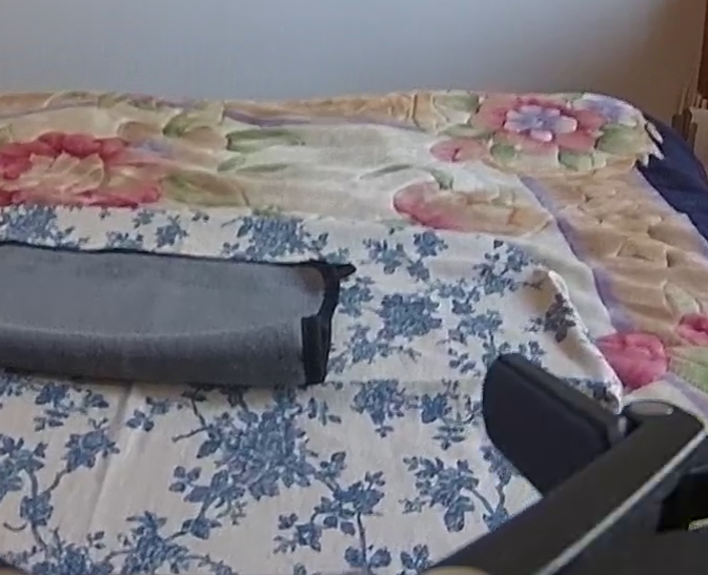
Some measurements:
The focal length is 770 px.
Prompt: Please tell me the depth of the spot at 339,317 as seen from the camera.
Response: ~547 mm

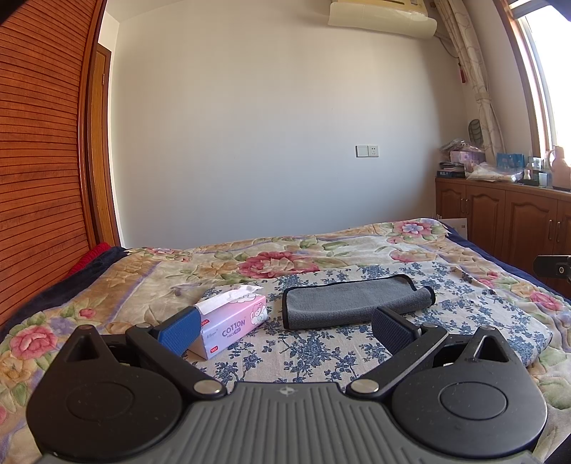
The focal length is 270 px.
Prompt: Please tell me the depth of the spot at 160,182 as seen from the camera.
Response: ~1711 mm

